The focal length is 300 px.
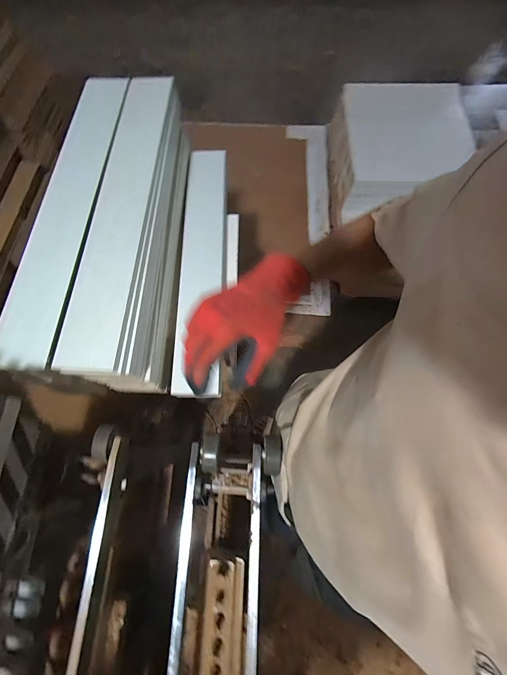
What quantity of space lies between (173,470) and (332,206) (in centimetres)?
143.8

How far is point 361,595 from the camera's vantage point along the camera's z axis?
28.5cm

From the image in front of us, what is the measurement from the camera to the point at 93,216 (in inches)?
17.00

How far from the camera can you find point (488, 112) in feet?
4.80

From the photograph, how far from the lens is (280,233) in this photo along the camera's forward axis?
5.300 feet

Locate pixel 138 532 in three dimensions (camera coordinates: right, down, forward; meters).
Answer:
(-0.306, 0.511, 0.793)

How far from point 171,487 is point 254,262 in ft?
3.79

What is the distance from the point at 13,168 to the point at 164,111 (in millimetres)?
1170

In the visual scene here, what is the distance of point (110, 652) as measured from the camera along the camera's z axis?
54.1 centimetres

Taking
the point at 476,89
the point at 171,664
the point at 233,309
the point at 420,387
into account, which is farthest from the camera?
the point at 476,89

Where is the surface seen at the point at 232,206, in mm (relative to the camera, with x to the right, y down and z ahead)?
(-105, -654, 1447)

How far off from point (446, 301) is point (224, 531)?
2.703ft

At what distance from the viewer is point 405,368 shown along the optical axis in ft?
0.81

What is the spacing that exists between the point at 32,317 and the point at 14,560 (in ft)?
1.09

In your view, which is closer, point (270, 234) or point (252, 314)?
point (252, 314)

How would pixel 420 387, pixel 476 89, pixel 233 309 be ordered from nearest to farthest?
pixel 420 387
pixel 233 309
pixel 476 89

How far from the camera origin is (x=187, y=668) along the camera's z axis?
526 millimetres

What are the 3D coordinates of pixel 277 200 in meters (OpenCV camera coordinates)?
(0.115, -0.702, 1.501)

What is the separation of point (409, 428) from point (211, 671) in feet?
1.77

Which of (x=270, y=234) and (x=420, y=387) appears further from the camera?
(x=270, y=234)

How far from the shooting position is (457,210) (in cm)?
23.6

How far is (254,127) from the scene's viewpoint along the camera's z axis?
65.18 inches

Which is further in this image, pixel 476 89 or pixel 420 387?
pixel 476 89
